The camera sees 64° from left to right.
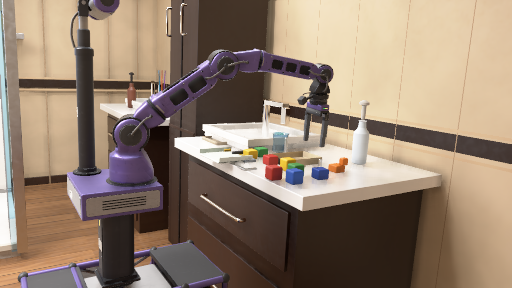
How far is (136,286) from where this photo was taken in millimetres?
1372

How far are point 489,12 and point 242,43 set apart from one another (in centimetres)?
141.1

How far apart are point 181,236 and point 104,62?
2380mm

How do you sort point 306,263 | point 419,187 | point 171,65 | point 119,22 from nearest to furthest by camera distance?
point 306,263
point 419,187
point 171,65
point 119,22

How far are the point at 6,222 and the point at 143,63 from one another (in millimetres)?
2170

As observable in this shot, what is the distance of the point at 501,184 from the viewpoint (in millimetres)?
1519

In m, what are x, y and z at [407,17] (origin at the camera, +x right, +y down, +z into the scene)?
(0.668, -0.558, 1.819)

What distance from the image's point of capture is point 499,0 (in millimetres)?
1488

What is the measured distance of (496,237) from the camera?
154.6 cm

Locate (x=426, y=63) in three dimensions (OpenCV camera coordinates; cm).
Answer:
(72.5, -34.2, 175.2)

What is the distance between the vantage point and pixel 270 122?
2.558 meters

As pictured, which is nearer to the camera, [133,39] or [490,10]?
[490,10]

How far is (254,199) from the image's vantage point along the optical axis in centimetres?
164.9

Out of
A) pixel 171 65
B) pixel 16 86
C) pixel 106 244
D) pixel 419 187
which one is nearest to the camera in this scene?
pixel 106 244

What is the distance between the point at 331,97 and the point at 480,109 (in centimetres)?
82.6

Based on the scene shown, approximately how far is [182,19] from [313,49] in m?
0.788

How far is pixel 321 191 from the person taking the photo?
54.94 inches

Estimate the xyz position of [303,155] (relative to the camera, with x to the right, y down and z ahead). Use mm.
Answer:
(220, 53, 1913)

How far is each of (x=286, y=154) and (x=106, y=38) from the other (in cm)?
316.0

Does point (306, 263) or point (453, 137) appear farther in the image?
point (453, 137)

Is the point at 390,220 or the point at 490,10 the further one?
the point at 390,220

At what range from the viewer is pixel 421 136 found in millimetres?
1793

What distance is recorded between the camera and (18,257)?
2657 mm
